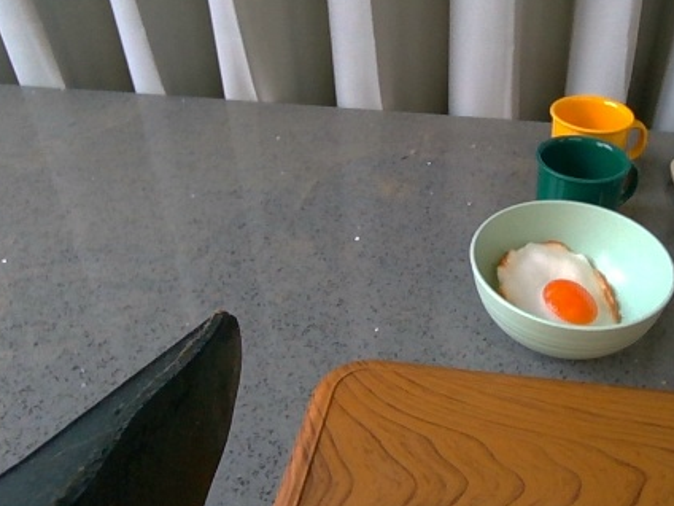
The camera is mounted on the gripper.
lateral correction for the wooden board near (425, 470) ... left by 0.013 metres
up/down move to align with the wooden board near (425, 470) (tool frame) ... down by 0.208 metres
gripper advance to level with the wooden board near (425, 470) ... 0.132 metres
